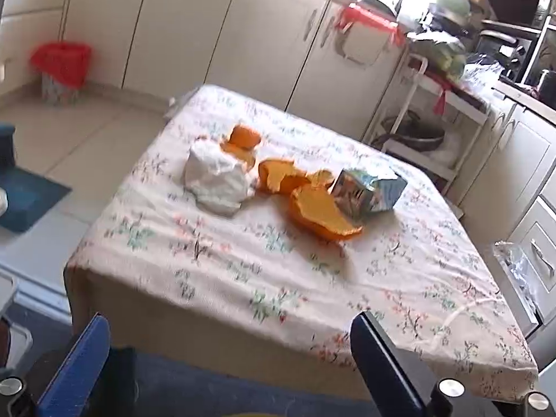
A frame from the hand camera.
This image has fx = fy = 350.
Operator: Please give distance of the squashed carton at (368, 190) from the crumpled white tissue at (219, 182). Answer in millimetres.
Robot: 173
Operator: Please give distance of the red-lined bin at (60, 70) from the floral tablecloth at (286, 274). Answer in millimetres.
Robot: 1354
Operator: Give me the width of the crumpled white tissue, please. Answer in millimetres.
Robot: 73
Operator: Determine whether the floral tablecloth or the crumpled white tissue is closer to the camera.
Robot: floral tablecloth
Operator: the squashed carton vs the red-lined bin, which is further away
Robot: red-lined bin
